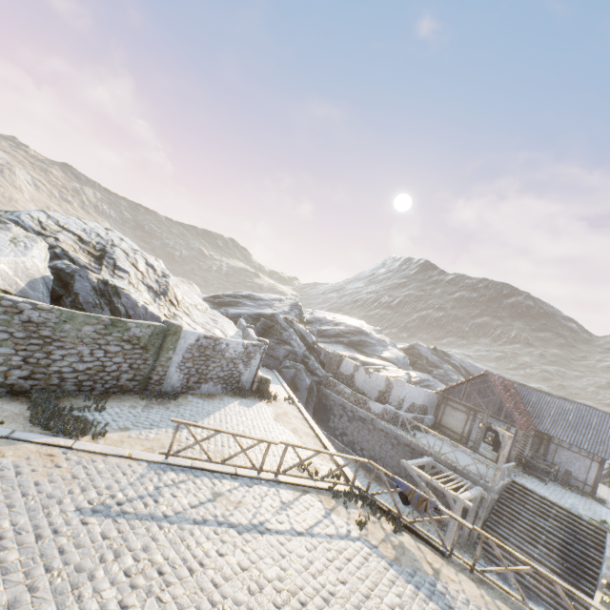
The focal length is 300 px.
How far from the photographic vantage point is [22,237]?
1259 centimetres

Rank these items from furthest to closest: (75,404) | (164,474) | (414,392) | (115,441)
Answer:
1. (414,392)
2. (75,404)
3. (115,441)
4. (164,474)

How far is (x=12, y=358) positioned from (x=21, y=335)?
2.44ft

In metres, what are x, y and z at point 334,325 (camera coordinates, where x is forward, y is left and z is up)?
(39.31, -3.75, -2.64)

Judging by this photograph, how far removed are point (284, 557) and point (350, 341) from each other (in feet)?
102

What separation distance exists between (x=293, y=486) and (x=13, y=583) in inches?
271

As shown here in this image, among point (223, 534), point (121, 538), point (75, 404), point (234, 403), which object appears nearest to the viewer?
point (121, 538)

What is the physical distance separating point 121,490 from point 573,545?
843 inches

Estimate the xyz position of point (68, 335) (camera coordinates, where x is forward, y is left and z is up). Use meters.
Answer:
(10.34, 8.03, -1.02)

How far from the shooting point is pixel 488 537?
28.7ft

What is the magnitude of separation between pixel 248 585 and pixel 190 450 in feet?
15.8

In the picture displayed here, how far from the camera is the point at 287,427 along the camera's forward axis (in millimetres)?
14766

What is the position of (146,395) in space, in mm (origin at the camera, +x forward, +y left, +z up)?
(12891, 6707, -3807)

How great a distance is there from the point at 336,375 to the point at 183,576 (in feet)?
72.0

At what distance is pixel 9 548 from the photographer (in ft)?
17.1

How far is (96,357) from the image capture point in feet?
36.7

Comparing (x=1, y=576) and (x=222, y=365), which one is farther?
(x=222, y=365)

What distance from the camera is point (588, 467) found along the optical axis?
22062 millimetres

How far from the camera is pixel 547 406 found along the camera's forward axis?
2508 centimetres

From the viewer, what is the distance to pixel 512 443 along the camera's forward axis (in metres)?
21.2

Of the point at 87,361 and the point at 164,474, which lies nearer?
the point at 164,474

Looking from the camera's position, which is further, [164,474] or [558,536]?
[558,536]

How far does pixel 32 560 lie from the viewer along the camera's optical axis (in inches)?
203
